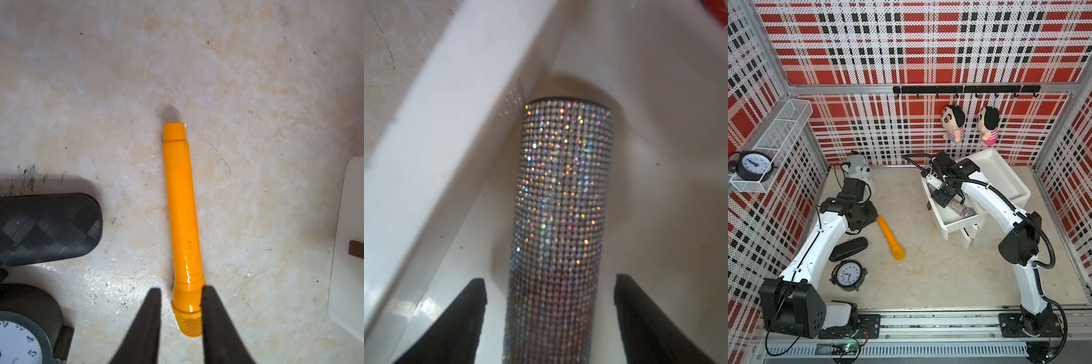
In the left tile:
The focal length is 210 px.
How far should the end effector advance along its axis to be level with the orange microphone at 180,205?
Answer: Roughly 13.3 centimeters.
